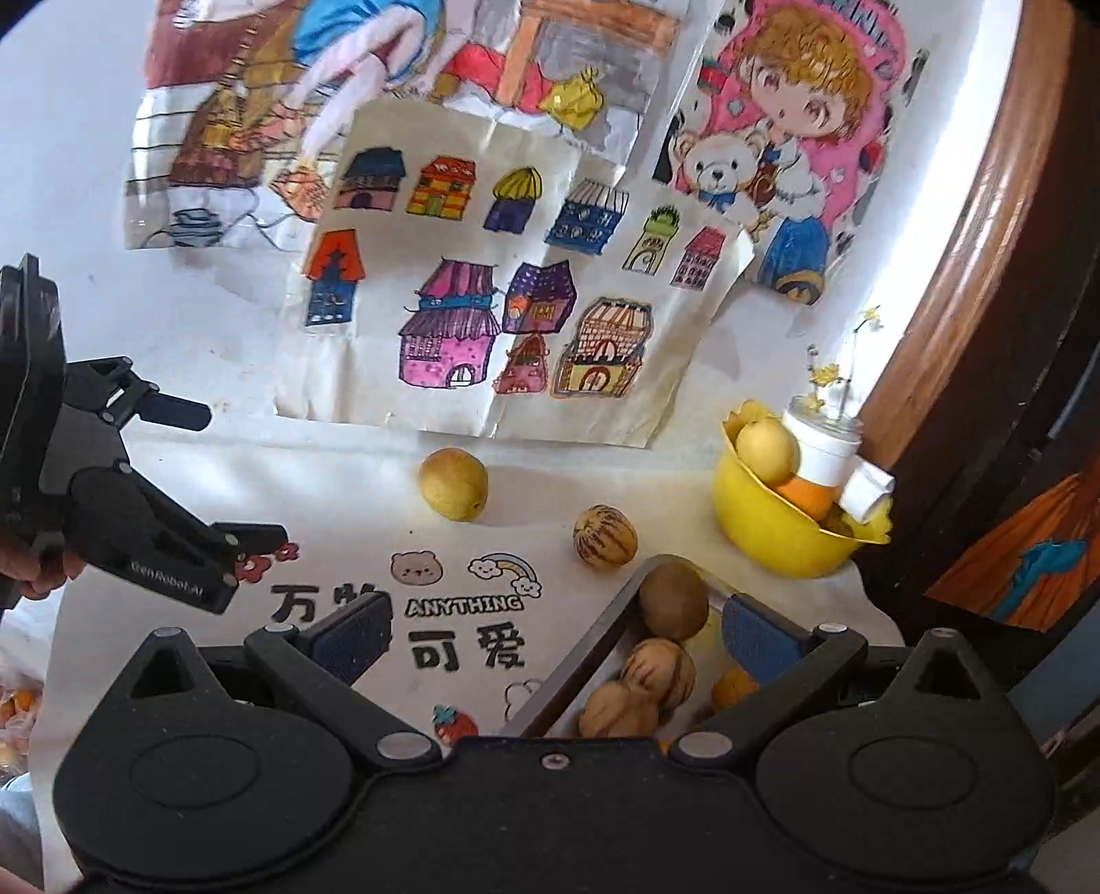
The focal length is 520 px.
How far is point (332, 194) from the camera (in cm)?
28.0
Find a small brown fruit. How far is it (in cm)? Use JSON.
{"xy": [674, 603], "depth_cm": 36.6}
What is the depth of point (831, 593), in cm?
48.7
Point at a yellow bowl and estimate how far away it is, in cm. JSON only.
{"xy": [769, 529], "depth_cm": 44.3}
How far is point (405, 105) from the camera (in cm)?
25.2
